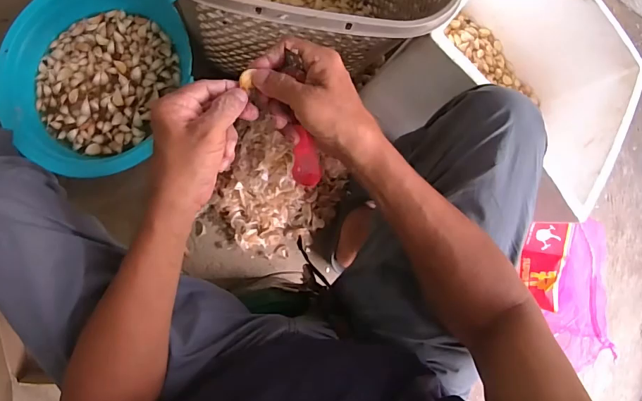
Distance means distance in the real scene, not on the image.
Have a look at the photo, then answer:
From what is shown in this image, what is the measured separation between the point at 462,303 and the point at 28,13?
84.0cm

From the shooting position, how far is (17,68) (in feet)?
2.124

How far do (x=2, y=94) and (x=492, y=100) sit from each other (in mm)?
800

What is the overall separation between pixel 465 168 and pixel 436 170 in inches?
1.59

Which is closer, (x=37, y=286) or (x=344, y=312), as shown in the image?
(x=37, y=286)

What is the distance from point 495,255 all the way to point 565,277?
1.811 ft

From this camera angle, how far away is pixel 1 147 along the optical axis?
0.564m

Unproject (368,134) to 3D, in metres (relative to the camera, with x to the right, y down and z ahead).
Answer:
(0.043, -0.059, 0.388)

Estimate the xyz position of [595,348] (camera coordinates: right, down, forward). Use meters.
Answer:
(0.624, 0.337, 0.780)

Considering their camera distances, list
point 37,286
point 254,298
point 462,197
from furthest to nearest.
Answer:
point 254,298 → point 462,197 → point 37,286

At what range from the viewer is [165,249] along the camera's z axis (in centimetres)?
36.0

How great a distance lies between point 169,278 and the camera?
0.373m

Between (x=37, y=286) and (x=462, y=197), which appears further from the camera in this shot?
(x=462, y=197)

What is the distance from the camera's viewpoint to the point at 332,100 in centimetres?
37.2

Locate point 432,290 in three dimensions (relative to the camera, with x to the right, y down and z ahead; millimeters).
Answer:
(113, 90, 417)

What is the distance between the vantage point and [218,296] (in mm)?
486

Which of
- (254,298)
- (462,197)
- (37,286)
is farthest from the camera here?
(254,298)

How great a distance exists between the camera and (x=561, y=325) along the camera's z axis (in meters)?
0.779

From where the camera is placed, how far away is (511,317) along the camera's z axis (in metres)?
0.373

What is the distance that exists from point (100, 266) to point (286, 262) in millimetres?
538

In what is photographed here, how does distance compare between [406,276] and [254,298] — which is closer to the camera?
[406,276]

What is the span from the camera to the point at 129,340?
338mm

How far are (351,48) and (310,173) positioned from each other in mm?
258
